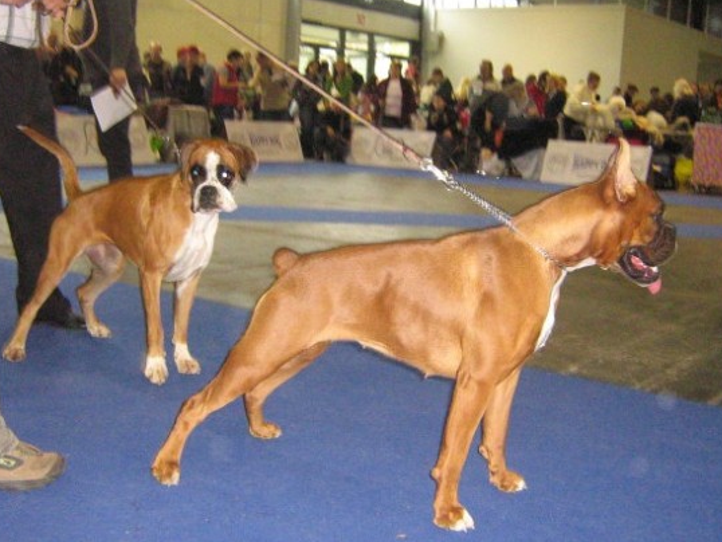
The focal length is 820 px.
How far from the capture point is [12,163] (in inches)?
172

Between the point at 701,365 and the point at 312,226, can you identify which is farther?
the point at 312,226

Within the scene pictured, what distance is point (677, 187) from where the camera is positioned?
16793 millimetres

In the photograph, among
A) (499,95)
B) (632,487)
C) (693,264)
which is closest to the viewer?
(632,487)

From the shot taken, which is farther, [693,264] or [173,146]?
[693,264]

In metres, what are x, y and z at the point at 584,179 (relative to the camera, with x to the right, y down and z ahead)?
(4.39, -1.81, 16.18)

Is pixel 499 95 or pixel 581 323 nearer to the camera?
pixel 581 323

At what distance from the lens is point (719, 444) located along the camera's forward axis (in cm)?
348

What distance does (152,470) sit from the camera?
289 cm

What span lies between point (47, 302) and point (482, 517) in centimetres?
308

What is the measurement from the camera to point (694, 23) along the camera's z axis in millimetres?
43355

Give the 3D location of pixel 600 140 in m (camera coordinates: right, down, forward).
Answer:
(5.04, -2.75, 17.30)

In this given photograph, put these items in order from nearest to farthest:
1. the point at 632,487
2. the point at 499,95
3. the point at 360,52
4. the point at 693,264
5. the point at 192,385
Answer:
the point at 632,487
the point at 192,385
the point at 693,264
the point at 499,95
the point at 360,52

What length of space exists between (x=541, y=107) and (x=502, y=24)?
1250 cm

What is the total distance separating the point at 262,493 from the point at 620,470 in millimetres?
1381

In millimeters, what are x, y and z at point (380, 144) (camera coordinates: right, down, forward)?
(435, -2843, 18394)

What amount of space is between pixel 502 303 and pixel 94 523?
1.44 metres

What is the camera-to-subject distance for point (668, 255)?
277 centimetres

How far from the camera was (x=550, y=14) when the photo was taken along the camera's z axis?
28.3 m

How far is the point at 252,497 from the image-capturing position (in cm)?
279

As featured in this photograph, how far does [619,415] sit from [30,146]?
10.9 feet

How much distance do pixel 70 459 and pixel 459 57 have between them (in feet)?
94.0

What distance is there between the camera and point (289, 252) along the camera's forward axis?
9.42ft
